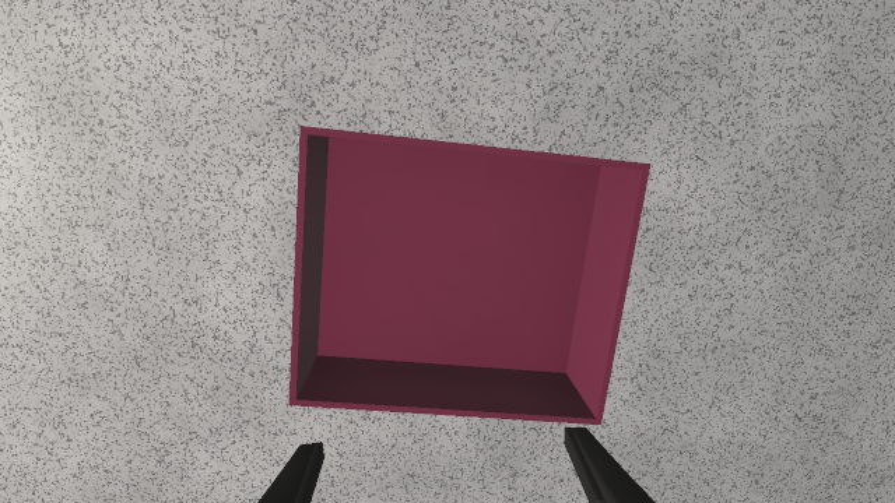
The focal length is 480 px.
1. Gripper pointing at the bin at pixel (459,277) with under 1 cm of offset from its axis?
Nope
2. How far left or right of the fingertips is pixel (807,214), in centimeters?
23.8 cm to the right
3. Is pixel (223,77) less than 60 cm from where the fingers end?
Yep
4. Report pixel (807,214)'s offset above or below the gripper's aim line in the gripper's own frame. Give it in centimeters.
2.2 cm up
